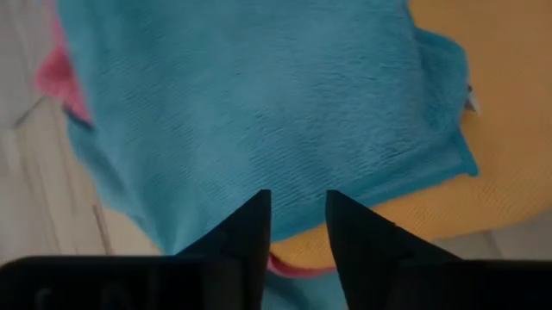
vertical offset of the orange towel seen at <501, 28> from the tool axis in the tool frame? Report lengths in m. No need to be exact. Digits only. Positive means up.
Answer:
0.07
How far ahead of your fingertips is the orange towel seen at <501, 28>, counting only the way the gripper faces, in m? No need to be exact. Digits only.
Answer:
0.05
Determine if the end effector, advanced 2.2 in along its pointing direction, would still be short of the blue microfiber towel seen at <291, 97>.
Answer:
nope
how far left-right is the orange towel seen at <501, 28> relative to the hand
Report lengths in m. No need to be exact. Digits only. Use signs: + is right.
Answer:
0.10
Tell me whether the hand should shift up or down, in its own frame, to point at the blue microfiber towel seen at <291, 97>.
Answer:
up
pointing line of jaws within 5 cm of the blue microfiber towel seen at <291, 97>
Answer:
yep
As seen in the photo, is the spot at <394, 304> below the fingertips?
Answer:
yep
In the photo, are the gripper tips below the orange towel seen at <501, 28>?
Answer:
yep
